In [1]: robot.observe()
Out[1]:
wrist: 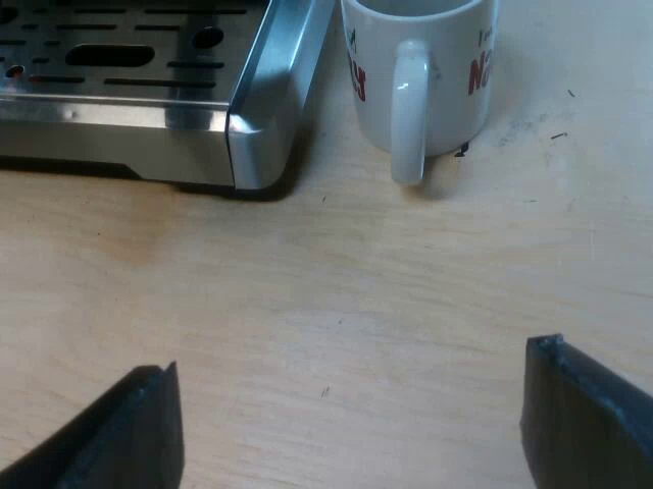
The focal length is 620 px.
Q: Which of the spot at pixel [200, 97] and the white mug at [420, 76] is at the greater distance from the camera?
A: spot at pixel [200, 97]
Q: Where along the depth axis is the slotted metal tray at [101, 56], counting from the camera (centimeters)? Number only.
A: 37.4
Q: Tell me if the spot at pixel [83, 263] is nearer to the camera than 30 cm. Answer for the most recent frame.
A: no
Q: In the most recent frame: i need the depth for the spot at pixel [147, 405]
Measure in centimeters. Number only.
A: 9.4
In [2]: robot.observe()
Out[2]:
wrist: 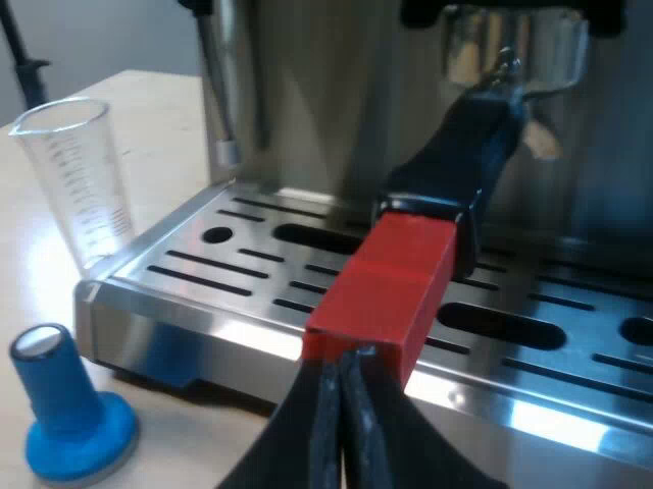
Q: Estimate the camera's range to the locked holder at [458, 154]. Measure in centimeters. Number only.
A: 19.0
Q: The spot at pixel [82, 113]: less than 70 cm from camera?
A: yes
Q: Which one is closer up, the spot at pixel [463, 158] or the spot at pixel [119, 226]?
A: spot at pixel [463, 158]
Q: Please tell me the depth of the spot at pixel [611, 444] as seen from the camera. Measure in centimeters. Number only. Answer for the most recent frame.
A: 22.0
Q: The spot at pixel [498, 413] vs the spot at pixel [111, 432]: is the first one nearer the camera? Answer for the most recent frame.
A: yes
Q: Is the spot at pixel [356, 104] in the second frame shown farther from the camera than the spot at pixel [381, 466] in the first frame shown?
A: yes
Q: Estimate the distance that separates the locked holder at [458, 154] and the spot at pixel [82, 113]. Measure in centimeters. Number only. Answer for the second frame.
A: 29.0
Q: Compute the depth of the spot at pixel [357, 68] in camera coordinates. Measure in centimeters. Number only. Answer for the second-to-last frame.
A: 33.7
